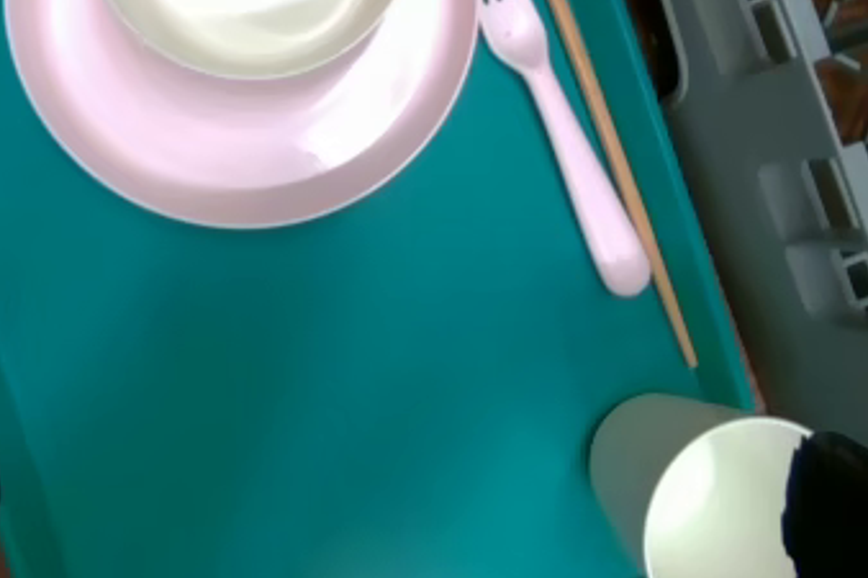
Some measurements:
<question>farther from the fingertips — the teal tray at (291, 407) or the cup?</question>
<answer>the teal tray</answer>
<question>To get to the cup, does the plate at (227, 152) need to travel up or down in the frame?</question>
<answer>down</answer>
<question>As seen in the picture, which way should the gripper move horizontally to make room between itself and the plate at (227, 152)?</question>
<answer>right</answer>
